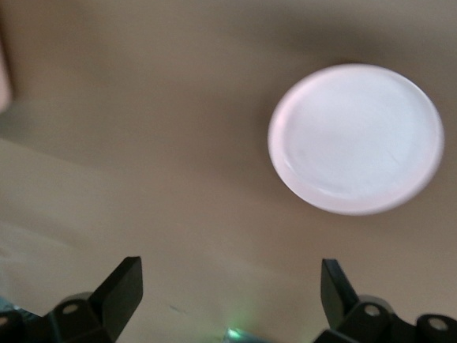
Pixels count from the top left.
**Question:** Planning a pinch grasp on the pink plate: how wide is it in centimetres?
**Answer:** 19.1 cm.

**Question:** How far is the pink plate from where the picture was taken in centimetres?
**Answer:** 35.5 cm.

